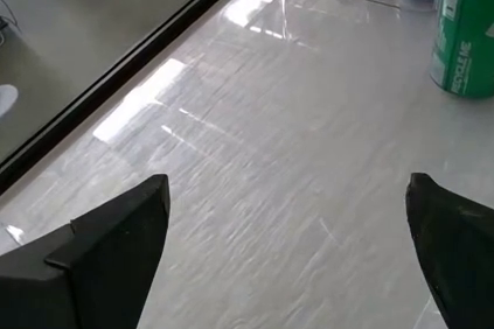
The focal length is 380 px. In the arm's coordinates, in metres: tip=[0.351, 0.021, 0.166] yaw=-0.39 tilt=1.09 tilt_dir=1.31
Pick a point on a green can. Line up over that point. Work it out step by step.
Green can: at (489, 11)
Where the gripper would land: below the picture
Error right in the picture ≈ 0.130 m
Error up in the picture ≈ 0.162 m
Picture right, in the arm's axes = (cos(yaw), sin(yaw)) = (cos(-0.39), sin(-0.39)) = (0.925, -0.380)
Picture up, in the arm's axes = (-sin(yaw), cos(yaw)) = (0.380, 0.925)
Move = error right · picture right + error up · picture up = 0.130 · (0.925, -0.380) + 0.162 · (0.380, 0.925) = (0.182, 0.100) m
New position = tip + move = (0.351, 0.021) + (0.182, 0.100) = (0.533, 0.121) m
Length of the move = √(0.182² + 0.100²) = 0.208 m
Already lined up (within 0.02 m)? 0.208 ≥ 0.02, so no
